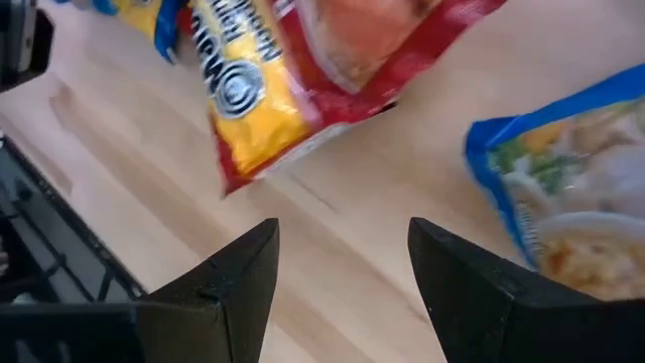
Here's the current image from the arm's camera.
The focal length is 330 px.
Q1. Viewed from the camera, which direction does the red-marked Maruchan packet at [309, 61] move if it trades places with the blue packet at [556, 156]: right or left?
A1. right

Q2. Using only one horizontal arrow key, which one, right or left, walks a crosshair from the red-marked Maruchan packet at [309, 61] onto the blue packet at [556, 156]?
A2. right

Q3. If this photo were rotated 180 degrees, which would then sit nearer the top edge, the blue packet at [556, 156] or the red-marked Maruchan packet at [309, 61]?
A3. the blue packet

